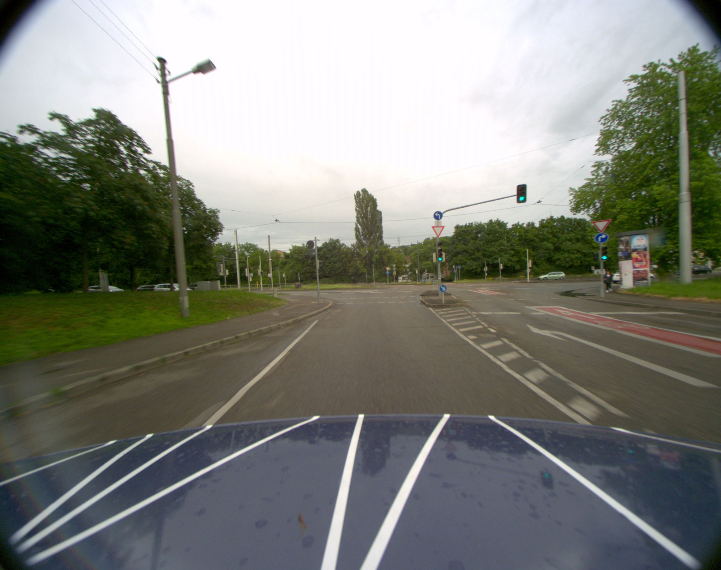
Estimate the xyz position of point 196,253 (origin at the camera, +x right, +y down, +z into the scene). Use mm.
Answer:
(-12782, -2656, 19612)

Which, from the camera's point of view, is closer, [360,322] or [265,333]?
[265,333]

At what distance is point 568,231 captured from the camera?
55.1 m

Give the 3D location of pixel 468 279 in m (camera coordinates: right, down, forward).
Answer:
(19.33, -1.61, 46.10)

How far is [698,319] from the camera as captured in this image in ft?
28.3

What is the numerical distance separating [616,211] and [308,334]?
83.0ft

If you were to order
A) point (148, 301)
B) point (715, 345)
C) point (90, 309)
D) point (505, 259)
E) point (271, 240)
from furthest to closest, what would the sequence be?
point (271, 240) → point (505, 259) → point (148, 301) → point (90, 309) → point (715, 345)

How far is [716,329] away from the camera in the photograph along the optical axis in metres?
7.30

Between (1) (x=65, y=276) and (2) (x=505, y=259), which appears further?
(2) (x=505, y=259)

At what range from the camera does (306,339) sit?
7.69 meters

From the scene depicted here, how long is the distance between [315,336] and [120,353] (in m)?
4.78

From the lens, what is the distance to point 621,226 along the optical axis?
21696mm

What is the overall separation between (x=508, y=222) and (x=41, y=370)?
67.4m

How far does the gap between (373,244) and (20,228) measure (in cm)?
6024

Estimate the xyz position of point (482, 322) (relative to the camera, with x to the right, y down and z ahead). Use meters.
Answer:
(4.46, 1.30, 9.34)

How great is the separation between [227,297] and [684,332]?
61.0 ft

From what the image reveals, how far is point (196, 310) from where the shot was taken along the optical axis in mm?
11149

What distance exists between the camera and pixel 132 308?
9.72m

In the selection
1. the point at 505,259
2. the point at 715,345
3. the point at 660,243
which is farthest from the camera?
the point at 505,259

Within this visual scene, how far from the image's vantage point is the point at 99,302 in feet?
31.3

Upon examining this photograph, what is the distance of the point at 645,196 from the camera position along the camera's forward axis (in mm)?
18935

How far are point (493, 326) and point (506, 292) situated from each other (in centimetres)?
1649

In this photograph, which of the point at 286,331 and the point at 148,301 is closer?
the point at 286,331
